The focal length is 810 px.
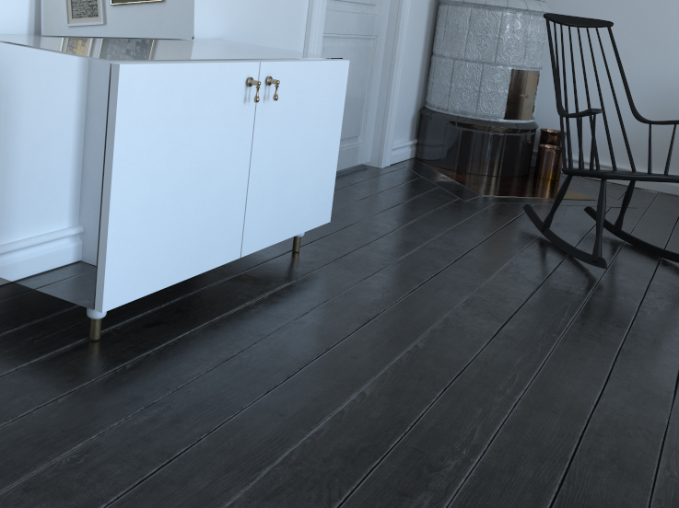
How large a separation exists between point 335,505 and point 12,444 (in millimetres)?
649

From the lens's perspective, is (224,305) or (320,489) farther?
(224,305)

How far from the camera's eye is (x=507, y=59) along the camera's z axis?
4745mm

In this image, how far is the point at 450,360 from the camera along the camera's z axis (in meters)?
2.30

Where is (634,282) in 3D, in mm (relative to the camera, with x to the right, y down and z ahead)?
(1150, 111, 3186)

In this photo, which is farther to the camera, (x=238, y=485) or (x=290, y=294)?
(x=290, y=294)

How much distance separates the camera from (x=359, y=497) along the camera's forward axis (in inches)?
64.7

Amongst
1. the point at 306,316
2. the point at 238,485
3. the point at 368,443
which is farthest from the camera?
the point at 306,316

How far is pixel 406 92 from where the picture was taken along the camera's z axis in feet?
16.1

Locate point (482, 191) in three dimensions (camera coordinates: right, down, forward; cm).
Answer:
(79, -34, 446)

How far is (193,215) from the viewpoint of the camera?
2.26 metres

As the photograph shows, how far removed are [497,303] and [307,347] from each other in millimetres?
817

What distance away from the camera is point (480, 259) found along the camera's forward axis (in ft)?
10.6

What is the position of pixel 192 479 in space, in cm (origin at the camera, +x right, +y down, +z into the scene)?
(-28, 43, 163)

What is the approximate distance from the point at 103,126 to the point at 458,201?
8.42 ft

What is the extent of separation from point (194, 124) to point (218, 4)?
1.06 m

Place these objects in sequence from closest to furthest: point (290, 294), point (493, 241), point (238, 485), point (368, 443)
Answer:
point (238, 485), point (368, 443), point (290, 294), point (493, 241)

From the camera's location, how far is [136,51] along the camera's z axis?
540cm

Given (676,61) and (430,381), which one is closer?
(430,381)

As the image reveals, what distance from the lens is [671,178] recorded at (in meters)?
3.29

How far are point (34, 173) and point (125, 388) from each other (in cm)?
58

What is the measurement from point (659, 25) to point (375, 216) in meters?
2.51

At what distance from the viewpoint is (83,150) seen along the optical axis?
1945 millimetres
